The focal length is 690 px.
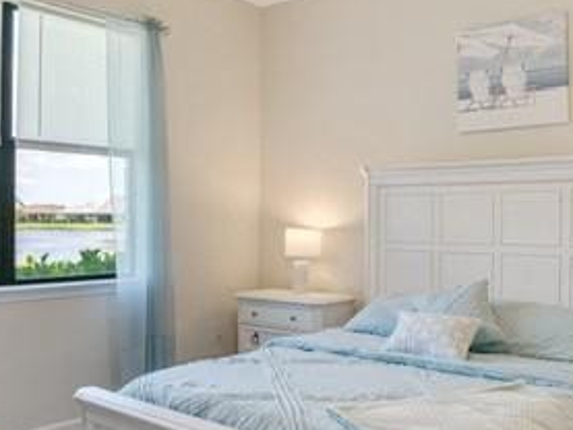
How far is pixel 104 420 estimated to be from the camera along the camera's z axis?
8.52 ft

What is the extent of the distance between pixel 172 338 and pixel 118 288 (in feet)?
1.56

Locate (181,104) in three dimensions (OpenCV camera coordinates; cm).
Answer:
(-69, -71, 439)

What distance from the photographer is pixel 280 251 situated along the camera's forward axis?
4.95m

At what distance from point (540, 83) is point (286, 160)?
1772mm

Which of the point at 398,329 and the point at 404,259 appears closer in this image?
the point at 398,329

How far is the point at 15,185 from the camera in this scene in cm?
356

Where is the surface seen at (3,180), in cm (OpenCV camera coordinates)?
(-149, -18, 352)

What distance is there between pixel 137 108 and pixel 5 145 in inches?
32.3

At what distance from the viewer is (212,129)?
4622 mm

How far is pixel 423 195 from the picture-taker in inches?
162

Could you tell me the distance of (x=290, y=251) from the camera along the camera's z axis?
452cm

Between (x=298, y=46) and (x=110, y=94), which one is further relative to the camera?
(x=298, y=46)

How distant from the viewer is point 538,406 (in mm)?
2348

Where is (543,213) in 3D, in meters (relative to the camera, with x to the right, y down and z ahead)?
(1.33, -0.01, 3.72)

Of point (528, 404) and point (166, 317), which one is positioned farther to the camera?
point (166, 317)

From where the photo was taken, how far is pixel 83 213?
3914 mm

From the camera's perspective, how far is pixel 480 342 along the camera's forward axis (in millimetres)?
3210

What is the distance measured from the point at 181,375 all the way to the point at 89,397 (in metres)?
0.36

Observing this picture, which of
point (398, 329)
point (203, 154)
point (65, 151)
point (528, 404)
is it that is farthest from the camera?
point (203, 154)

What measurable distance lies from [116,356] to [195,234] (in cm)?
95

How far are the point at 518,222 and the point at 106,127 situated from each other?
236 centimetres

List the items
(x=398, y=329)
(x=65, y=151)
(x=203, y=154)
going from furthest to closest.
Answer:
1. (x=203, y=154)
2. (x=65, y=151)
3. (x=398, y=329)
